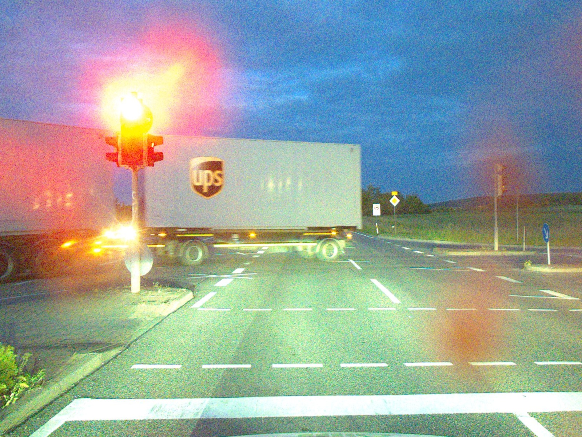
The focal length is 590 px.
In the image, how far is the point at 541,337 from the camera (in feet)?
24.5

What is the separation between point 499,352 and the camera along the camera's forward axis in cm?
664

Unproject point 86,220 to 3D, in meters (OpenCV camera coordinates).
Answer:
(-5.74, 0.04, 16.77)

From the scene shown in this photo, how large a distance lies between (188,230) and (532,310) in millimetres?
11662

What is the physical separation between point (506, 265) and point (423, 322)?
12.0 m

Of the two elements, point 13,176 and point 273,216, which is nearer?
point 13,176

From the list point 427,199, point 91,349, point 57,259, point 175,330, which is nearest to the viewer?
point 91,349

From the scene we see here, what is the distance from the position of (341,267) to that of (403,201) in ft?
94.0

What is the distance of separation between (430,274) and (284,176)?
6.34 m

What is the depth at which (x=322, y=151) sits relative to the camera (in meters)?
20.3

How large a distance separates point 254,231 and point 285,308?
1048 cm

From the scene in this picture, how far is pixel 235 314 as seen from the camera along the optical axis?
30.3 ft

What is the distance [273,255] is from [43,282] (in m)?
10.1

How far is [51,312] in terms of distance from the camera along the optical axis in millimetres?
9270

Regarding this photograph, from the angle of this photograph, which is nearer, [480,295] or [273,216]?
[480,295]

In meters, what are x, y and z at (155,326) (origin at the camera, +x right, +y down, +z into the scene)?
(-1.89, 1.44, 8.29)

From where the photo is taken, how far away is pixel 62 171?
1629cm

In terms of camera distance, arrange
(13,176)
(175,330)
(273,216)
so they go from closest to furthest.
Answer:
(175,330)
(13,176)
(273,216)

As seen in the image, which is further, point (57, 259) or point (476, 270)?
point (476, 270)

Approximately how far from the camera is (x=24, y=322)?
8.69m

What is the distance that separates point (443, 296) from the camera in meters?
11.3

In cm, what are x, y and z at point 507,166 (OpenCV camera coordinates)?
(950, -219, 2541)

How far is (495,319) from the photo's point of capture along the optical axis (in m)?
8.86
